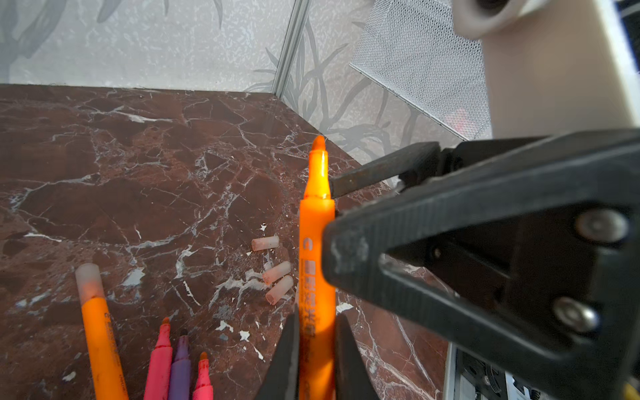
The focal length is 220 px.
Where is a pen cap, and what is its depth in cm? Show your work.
Location: (87, 272)
Edge pixels: (85, 263), (92, 298)
Apparent size = sqrt((92 - 85)**2 + (298 - 263)**2) = 36 px
Physical size ~ 3.3 cm
Depth = focal length * physical size / apparent size = 220 * 3.3 / 36 = 20.2 cm
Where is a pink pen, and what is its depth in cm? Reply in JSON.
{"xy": [154, 382], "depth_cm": 17.4}
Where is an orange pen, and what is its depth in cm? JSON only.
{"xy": [110, 386], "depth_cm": 16.3}
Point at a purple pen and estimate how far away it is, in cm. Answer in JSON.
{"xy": [181, 367], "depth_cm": 18.7}
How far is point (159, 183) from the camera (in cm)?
32.0
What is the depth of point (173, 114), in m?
0.45
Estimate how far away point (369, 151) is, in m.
0.72
